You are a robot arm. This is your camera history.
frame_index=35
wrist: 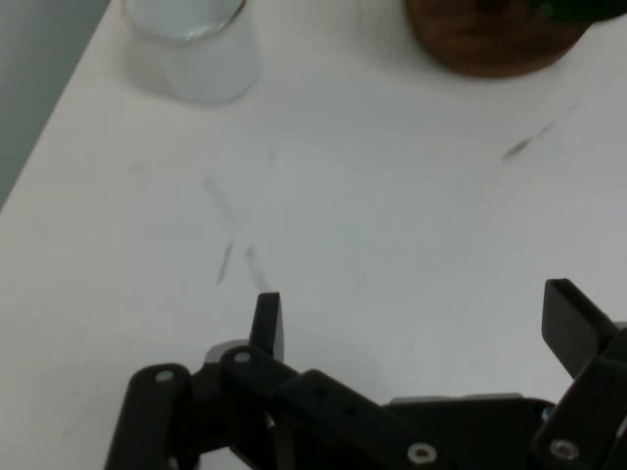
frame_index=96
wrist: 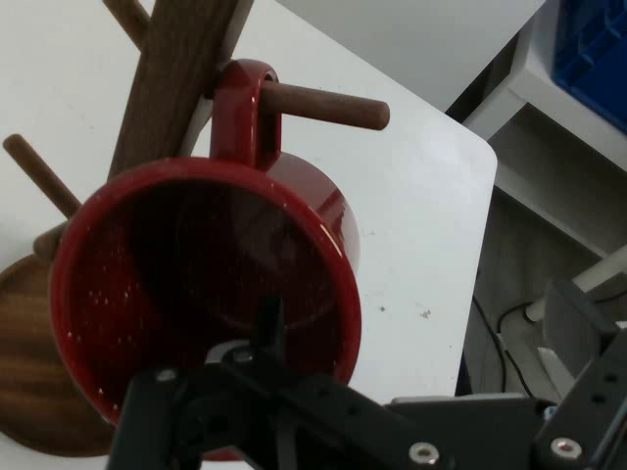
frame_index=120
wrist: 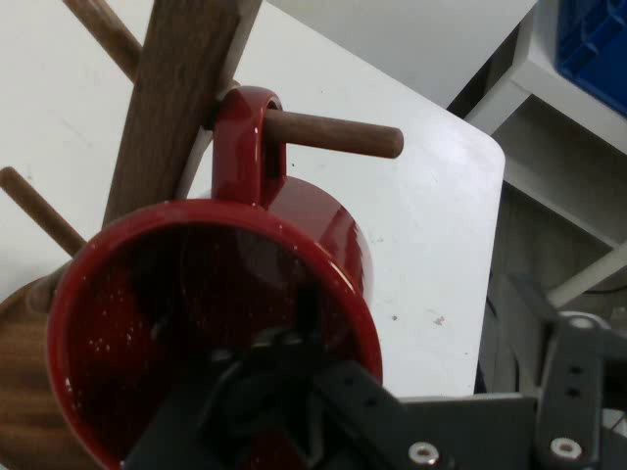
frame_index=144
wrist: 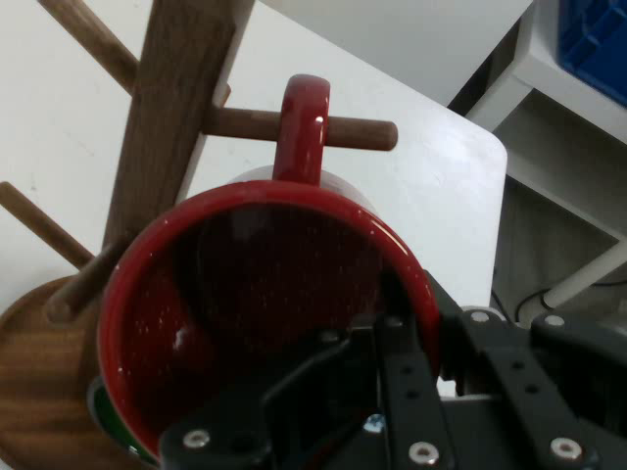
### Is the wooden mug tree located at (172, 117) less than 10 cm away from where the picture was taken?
no

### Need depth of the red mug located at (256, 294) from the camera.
around 22.3 cm

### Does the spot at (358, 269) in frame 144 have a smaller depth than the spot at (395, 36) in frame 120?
yes

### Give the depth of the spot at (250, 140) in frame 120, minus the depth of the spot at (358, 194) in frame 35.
-24.6 cm

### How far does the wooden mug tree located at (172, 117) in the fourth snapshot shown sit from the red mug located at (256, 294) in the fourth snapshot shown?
around 7.5 cm

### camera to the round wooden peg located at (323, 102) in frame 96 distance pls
around 18.8 cm

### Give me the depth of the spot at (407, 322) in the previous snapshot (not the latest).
around 51.7 cm

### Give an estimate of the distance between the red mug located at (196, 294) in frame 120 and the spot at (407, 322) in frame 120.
around 31.6 cm

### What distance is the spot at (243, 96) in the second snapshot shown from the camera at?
around 18.6 cm

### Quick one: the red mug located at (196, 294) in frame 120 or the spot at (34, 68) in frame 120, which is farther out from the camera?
the spot at (34, 68) in frame 120

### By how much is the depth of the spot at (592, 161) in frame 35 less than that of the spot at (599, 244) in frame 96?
90.6 cm

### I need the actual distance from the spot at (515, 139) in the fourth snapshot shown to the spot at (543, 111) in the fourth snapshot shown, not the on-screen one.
around 16.6 cm

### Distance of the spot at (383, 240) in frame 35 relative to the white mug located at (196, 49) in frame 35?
around 17.8 cm

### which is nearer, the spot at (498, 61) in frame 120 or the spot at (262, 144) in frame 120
the spot at (262, 144) in frame 120

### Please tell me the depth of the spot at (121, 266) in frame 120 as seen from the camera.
around 19.5 cm

